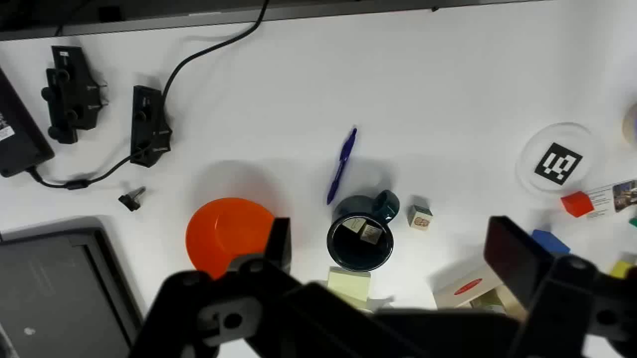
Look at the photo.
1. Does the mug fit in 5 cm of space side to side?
No
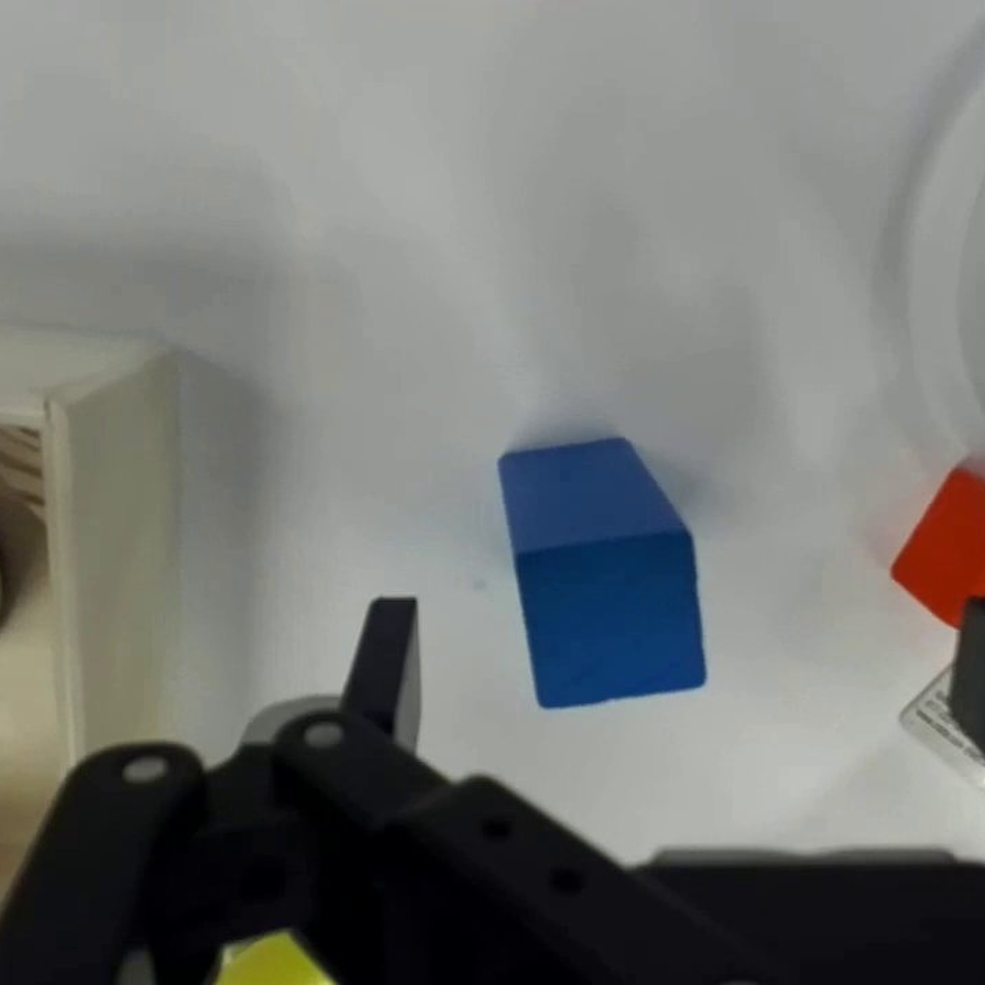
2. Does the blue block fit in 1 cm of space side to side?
No
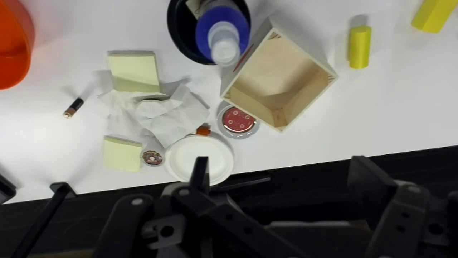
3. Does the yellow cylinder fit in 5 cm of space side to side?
Yes
